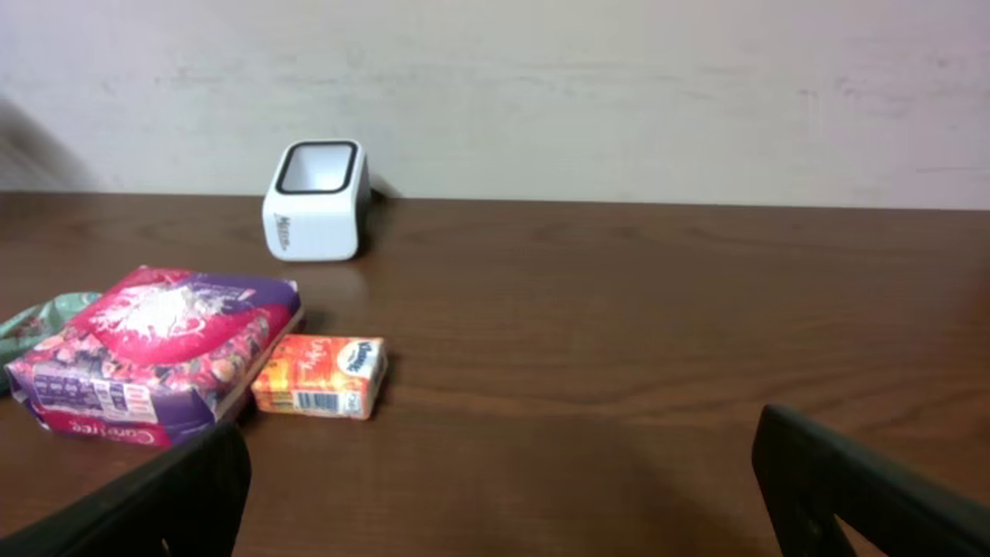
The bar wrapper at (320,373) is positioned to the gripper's left.
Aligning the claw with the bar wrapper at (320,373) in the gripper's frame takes 10 centimetres to the left and 11 centimetres down.
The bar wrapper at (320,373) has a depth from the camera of 31 centimetres.
